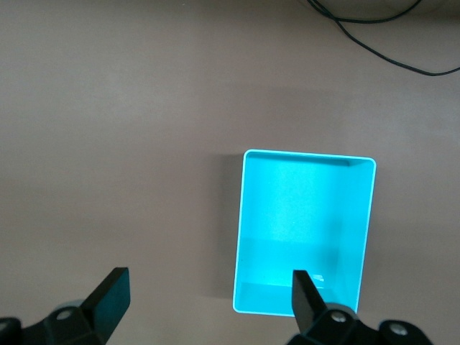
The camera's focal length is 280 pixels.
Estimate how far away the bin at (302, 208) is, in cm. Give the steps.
Physical span ≈ 26.0 cm
Opposite edges: (238, 230), (366, 240)
Span in the image = √((366 - 238)² + (240 - 230)²) = 128 px
Distance = focal length · physical span / span in the image = 280 · 26.0 / 128 = 56.9 cm
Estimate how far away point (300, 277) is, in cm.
13.6
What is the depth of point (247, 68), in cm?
58.2
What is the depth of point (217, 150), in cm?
60.5
